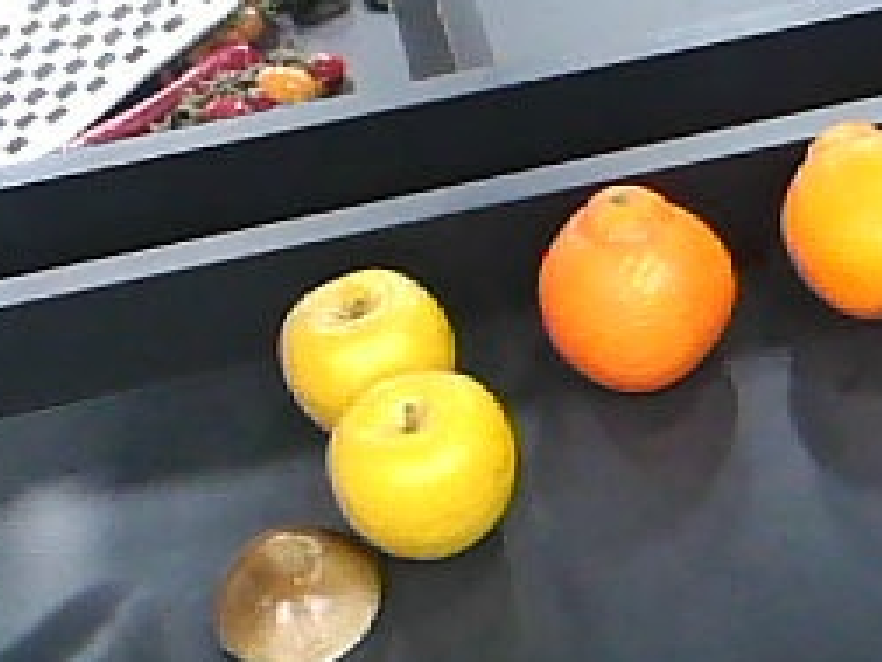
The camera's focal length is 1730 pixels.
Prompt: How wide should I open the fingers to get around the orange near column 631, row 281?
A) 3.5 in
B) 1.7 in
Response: A

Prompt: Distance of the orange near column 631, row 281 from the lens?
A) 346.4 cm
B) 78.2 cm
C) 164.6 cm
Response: B

